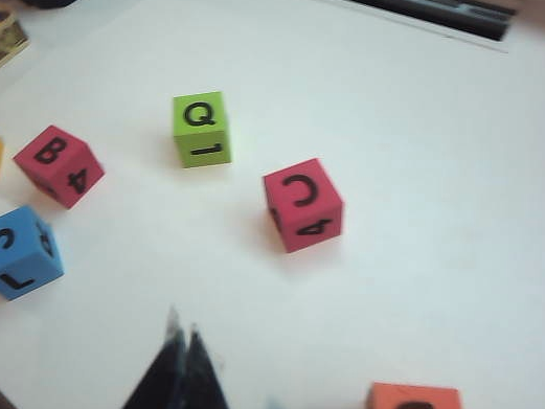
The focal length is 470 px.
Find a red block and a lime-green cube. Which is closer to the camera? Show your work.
Red block: pixel (305, 204), depth: about 37.6 cm
Lime-green cube: pixel (199, 115), depth: about 45.2 cm
Comparison: 37.6 < 45.2
Closer: red block
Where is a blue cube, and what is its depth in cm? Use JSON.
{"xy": [18, 258], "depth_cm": 37.9}
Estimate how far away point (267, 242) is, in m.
0.415
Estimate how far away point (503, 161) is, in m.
0.435
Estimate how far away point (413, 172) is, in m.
0.440
